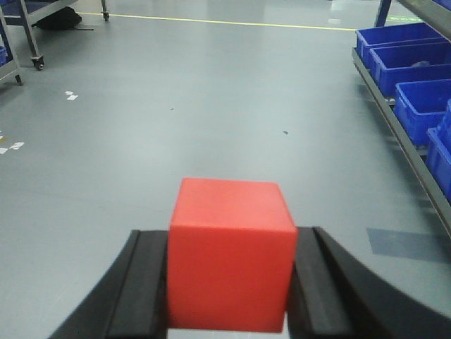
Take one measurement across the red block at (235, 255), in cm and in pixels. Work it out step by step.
Actual size ≈ 3.5 cm
Opposite edges: (168, 252), (293, 259)
Apparent size = √((293 - 168)² + (259 - 252)²) = 125 px
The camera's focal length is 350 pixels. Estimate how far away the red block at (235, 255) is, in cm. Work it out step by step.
Distance from the camera = focal length · actual size / apparent size = 350 · 3.5 / 125 = 9.8 cm
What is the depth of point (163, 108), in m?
2.20
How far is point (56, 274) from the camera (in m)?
1.23
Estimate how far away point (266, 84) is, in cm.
249.2
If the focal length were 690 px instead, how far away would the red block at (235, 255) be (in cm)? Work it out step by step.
Distance from the camera = focal length · actual size / apparent size = 690 · 3.5 / 125 = 19.3 cm
